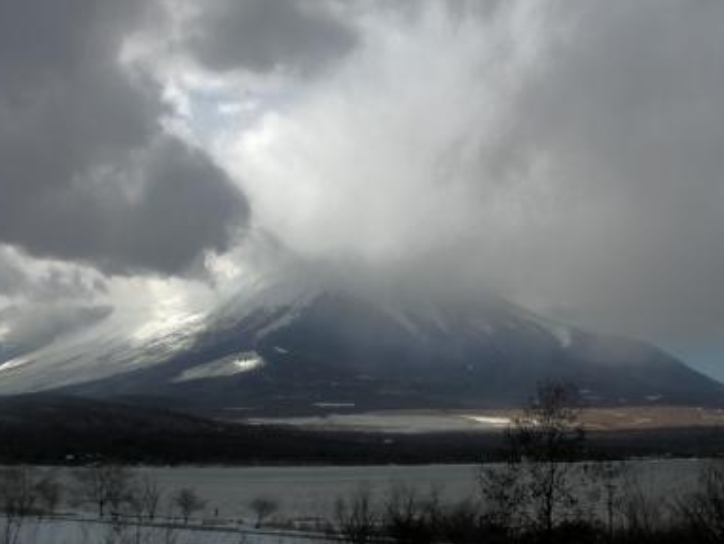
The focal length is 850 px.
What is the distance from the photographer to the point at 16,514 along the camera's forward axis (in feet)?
209

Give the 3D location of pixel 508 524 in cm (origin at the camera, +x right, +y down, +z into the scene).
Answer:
(661, 1142, 3805)

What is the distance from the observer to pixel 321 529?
62.1 metres

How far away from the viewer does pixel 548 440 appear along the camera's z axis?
32487mm

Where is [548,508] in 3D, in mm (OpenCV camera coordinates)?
(6868, 8779, 31161)

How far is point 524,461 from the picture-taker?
3546 centimetres

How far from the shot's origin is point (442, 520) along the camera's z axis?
181 ft

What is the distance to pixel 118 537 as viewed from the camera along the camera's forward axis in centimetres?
5265

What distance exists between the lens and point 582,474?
3731cm

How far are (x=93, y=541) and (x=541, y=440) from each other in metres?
34.8

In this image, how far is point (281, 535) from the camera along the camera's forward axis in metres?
56.8

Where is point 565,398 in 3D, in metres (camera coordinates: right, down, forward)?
(8.16, 5.16, 34.10)

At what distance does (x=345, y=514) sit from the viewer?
6967 cm
